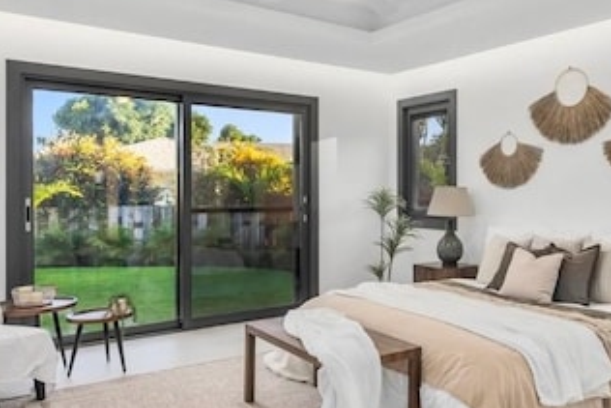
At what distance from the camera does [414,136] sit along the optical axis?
6.55 m

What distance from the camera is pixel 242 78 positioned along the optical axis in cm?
589

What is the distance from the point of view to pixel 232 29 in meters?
4.94

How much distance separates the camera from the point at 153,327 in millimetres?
5553

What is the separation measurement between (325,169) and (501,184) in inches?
75.9

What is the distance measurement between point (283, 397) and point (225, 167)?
272 centimetres

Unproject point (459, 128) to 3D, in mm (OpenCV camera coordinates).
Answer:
(1556, -758, 5780)

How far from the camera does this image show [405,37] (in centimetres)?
498

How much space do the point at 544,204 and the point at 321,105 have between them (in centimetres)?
258

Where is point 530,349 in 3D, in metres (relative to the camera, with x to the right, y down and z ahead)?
(1.10, 0.71, 2.77)

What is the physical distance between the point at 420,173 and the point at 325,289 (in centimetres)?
163

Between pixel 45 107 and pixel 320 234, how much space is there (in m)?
2.77

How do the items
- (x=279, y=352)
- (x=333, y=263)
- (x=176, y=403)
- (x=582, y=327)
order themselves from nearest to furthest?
(x=582, y=327), (x=176, y=403), (x=279, y=352), (x=333, y=263)

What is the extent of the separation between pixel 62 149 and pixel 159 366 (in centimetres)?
194

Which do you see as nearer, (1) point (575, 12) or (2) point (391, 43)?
(1) point (575, 12)

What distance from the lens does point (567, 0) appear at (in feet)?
12.6

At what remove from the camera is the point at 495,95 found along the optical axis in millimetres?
5360

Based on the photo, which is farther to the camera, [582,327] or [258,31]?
[258,31]

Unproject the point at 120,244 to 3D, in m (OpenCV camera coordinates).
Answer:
(-1.53, 0.34, 5.41)

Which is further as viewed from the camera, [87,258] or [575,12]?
[87,258]

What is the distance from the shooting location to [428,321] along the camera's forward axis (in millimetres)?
3294

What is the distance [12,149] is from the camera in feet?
16.0

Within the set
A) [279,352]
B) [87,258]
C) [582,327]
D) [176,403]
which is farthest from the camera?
[87,258]
